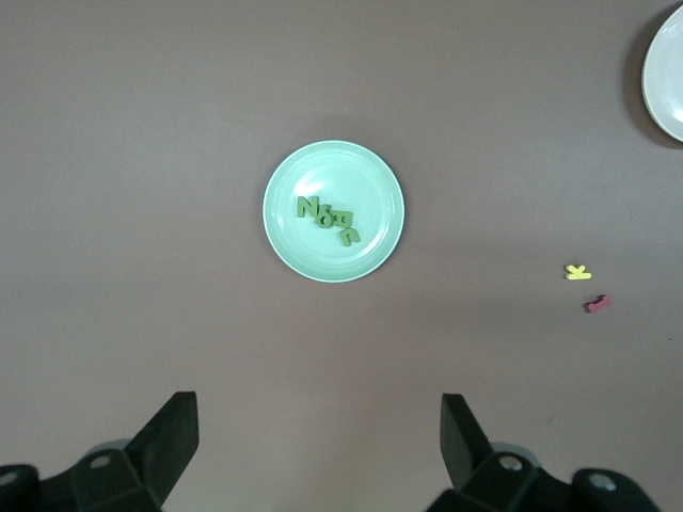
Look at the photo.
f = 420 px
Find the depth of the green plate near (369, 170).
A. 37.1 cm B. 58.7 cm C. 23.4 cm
B. 58.7 cm
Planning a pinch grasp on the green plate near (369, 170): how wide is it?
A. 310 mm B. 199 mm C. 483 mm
B. 199 mm
